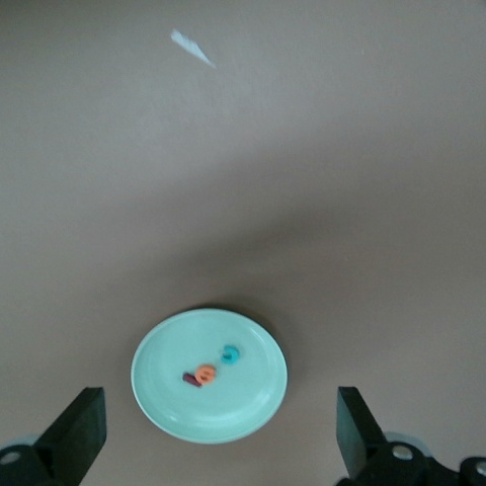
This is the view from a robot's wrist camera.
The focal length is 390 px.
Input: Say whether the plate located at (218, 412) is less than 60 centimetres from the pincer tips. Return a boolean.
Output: true
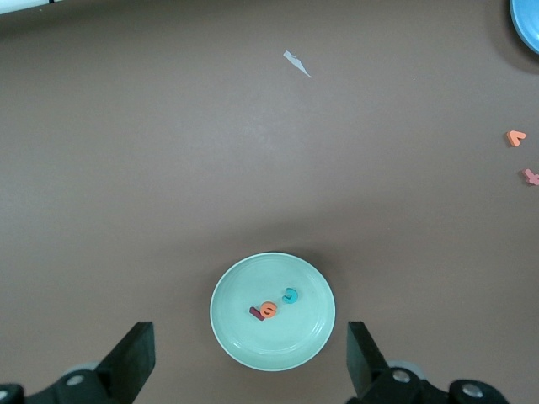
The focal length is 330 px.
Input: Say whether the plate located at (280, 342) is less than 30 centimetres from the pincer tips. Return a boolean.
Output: false
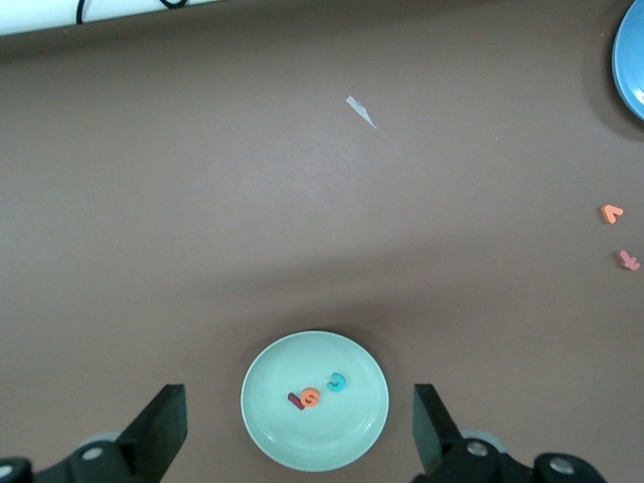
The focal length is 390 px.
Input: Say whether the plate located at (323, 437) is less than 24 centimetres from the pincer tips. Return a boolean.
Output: false
